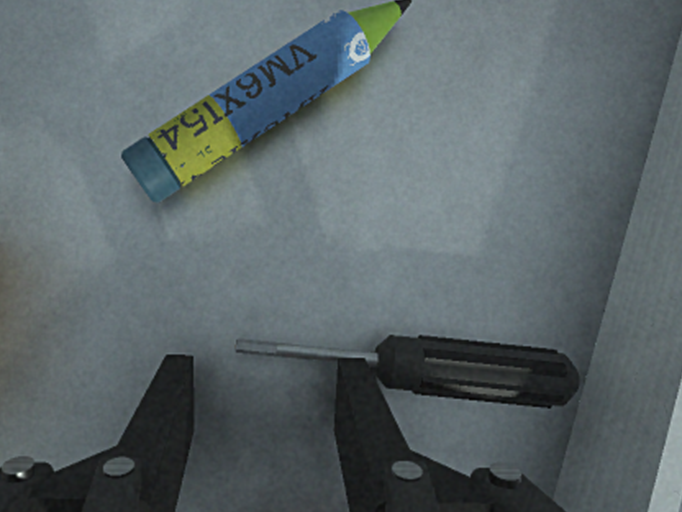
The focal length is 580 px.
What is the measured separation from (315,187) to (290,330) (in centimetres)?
3.8

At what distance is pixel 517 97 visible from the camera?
0.165 metres

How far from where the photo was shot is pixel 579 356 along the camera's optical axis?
158 millimetres

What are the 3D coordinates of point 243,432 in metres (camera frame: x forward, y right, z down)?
(0.143, -0.025, 0.044)

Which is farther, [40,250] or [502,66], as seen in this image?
[502,66]

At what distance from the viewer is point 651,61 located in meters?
0.172

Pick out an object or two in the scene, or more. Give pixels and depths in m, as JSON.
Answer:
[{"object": "screwdriver", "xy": [453, 368], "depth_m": 0.139}, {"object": "marker", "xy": [258, 99], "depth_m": 0.140}]

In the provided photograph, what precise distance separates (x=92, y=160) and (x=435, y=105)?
0.093 m

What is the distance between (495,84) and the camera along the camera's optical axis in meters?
0.165

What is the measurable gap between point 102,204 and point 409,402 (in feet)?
0.310

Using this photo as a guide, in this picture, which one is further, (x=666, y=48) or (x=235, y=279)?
(x=666, y=48)

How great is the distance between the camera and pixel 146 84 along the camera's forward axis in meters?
0.152

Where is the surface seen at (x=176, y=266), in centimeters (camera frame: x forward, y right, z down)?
(14.6, -4.3, 0.3)

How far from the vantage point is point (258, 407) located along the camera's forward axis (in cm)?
14.4

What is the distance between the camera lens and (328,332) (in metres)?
0.149

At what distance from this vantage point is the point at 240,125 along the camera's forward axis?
140 millimetres

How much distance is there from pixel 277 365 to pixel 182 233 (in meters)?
0.042
